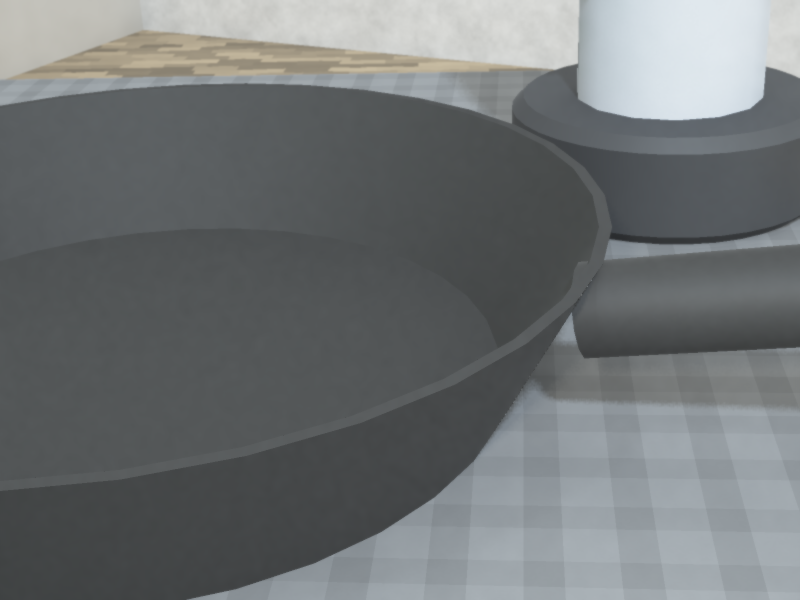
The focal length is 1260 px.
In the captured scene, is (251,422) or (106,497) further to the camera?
(251,422)

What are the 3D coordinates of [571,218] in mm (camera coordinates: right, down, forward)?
(43, -21, 319)

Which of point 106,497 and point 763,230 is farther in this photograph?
point 763,230

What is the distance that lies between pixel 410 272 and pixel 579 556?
0.454ft

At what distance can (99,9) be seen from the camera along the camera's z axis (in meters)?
3.687

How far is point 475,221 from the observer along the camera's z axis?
0.365 meters

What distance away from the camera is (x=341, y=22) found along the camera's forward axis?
3524mm

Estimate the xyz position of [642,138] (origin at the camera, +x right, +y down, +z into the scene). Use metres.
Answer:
(0.074, -0.049, 0.383)

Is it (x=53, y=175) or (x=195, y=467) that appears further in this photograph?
(x=53, y=175)

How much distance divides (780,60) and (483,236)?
2822 millimetres

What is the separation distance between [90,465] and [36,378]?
0.048 m

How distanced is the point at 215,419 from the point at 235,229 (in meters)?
0.121

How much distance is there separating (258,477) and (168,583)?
0.037 m

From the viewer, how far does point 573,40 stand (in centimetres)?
321.6

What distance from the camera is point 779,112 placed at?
15.73 inches

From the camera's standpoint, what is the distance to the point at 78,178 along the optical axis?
410 mm

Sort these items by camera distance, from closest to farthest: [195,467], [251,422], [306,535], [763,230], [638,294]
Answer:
[195,467] → [306,535] → [638,294] → [251,422] → [763,230]

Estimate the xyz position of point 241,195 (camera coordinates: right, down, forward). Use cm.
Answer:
(-5.2, -3.4, 41.3)

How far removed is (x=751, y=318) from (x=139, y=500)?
12.8cm

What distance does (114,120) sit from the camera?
415 millimetres

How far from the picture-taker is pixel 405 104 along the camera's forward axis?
1.295 ft

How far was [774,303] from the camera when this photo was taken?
0.256 metres

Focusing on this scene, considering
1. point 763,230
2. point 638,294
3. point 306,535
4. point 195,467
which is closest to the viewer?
point 195,467
